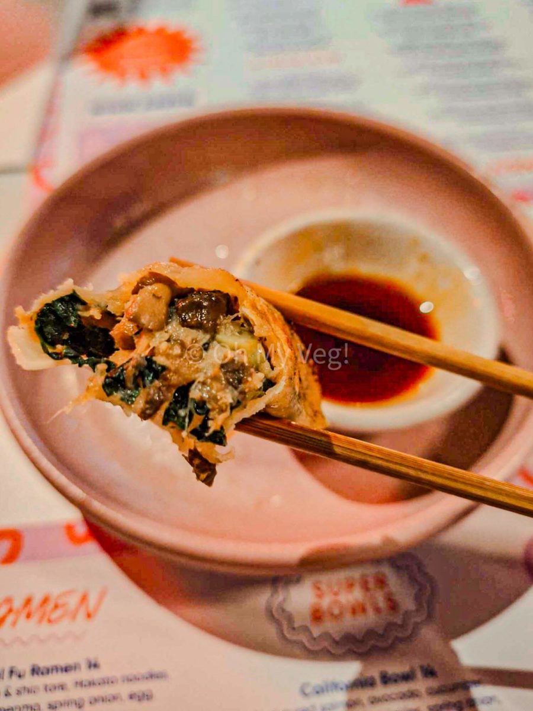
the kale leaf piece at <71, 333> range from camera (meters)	0.124
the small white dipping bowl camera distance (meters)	0.173
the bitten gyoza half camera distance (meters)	0.118
